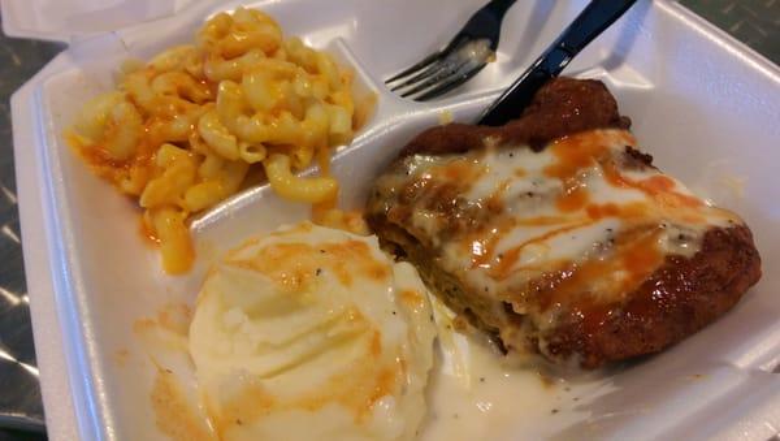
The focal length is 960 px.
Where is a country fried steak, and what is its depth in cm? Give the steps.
Pixel: (562, 230)
Opposite edges: (382, 176), (745, 289)
Size in the image = √((745 - 382)² + (289 - 176)²) = 380 px
Actual size ≈ 12.0 cm
Distance from the camera = focal length · actual size / size in the image = 960 · 12.0 / 380 = 30.3 cm
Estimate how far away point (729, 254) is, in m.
0.291
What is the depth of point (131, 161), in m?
0.312
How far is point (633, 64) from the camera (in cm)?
36.5
